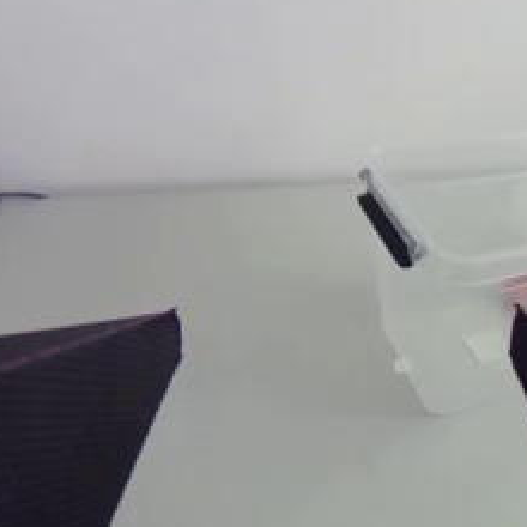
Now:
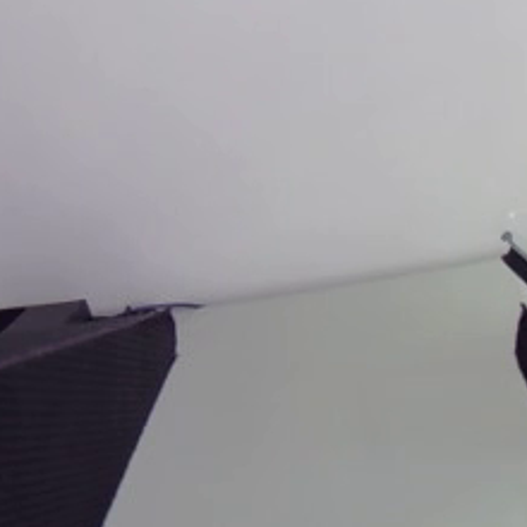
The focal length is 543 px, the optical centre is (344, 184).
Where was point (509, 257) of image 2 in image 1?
[364, 200]
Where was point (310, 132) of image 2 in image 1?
[175, 24]
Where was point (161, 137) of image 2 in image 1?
[18, 13]
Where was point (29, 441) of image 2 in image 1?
on the gripper
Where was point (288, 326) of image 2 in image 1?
[126, 233]
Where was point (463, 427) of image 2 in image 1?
[295, 377]
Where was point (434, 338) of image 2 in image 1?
[277, 267]
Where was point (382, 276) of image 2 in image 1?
[233, 187]
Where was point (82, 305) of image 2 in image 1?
out of view
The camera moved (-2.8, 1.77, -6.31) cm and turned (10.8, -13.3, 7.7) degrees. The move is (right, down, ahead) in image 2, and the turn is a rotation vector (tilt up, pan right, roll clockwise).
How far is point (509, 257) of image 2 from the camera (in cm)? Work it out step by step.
In image 1: (364, 200)
Lens distortion: too large to triangulate
Depth by eye ≈ 46.8 cm
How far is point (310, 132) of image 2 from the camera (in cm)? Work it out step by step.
In image 1: (175, 24)
Lens distortion: too large to triangulate
Depth by eye ≈ 80.8 cm
